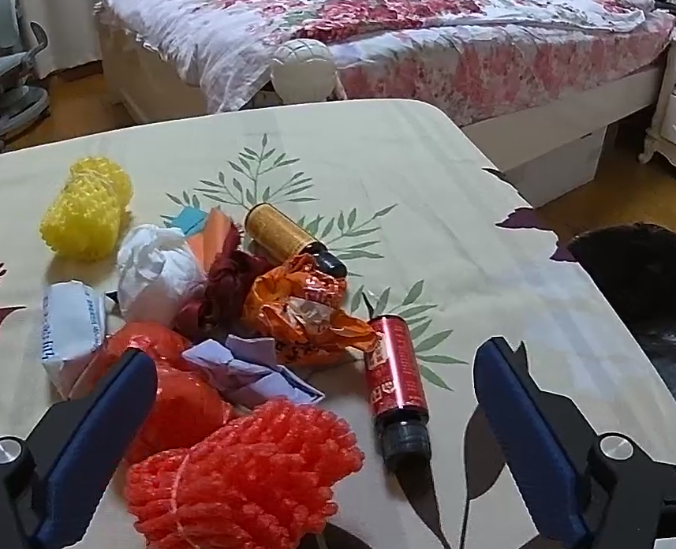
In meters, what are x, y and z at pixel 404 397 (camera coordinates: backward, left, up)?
(-0.195, -0.028, -0.051)

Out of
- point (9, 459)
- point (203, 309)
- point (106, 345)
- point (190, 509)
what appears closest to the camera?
point (9, 459)

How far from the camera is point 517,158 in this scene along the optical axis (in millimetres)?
1141

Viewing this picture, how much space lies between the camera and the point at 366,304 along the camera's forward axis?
26.4 cm

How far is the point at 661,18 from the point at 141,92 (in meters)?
1.965

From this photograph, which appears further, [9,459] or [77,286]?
[77,286]

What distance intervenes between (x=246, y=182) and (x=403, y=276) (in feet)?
0.481

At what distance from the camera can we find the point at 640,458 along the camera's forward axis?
7.0 centimetres

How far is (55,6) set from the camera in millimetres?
2094

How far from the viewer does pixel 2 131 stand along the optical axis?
1.794 m

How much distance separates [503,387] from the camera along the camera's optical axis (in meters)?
0.104

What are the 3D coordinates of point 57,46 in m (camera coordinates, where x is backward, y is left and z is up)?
(-2.251, 1.638, 1.303)

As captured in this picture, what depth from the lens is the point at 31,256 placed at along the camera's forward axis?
11.27 inches

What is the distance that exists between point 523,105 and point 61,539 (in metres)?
1.161

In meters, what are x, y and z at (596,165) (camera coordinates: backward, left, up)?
(-1.543, -0.941, 0.370)

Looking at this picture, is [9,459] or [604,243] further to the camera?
[604,243]

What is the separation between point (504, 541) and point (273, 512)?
10.0cm

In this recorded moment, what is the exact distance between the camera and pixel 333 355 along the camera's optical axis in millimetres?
221

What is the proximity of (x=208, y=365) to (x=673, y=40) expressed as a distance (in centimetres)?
195.4

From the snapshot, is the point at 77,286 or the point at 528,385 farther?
the point at 77,286

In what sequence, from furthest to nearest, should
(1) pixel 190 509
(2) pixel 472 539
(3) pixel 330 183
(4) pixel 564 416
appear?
(3) pixel 330 183 → (2) pixel 472 539 → (1) pixel 190 509 → (4) pixel 564 416

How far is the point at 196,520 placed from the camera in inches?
4.94

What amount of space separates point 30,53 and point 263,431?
2.474m
